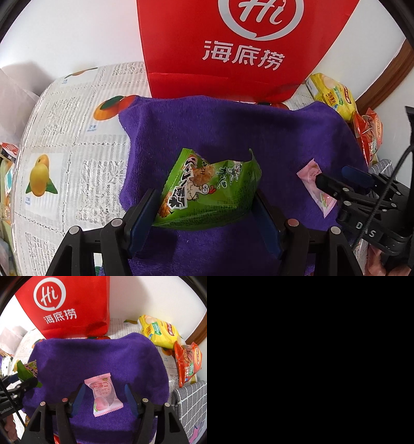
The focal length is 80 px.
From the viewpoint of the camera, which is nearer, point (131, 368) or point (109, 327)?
point (131, 368)

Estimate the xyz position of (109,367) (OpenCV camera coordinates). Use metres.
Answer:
(0.009, 0.007, 0.170)

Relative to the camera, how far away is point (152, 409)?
5.6cm

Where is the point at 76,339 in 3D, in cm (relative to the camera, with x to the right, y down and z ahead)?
(-6.6, -5.7, 17.1)

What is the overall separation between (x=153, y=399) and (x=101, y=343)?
15.1cm

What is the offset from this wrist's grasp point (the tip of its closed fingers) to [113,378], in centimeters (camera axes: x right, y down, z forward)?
(1.7, -0.7, 3.1)

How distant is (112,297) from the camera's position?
183 millimetres

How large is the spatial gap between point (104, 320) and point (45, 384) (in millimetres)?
211

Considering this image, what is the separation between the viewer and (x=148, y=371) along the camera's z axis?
14.1 centimetres

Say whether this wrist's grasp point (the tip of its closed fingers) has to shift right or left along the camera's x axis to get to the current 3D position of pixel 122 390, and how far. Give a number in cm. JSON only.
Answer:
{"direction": "right", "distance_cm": 3.3}

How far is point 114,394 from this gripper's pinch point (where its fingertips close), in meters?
0.028

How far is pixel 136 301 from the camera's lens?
184 mm

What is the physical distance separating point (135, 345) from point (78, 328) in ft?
0.467

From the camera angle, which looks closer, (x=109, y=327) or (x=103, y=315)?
(x=103, y=315)

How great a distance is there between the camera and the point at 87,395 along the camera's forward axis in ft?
0.484

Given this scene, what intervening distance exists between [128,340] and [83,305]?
12.0 centimetres

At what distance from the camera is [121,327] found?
238 mm

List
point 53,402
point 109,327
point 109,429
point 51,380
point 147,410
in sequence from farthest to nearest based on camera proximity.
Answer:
point 109,327 > point 51,380 > point 53,402 > point 109,429 > point 147,410

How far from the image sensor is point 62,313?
129 mm

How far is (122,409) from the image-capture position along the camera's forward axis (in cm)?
13.5

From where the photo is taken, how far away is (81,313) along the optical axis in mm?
136

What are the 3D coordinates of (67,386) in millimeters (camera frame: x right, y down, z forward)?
(-81, 49, 156)

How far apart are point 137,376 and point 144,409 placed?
0.096 m

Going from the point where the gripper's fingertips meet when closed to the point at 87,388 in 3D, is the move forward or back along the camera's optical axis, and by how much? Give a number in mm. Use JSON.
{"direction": "forward", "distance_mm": 24}

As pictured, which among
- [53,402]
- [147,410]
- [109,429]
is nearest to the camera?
[147,410]

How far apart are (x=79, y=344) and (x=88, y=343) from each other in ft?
0.072
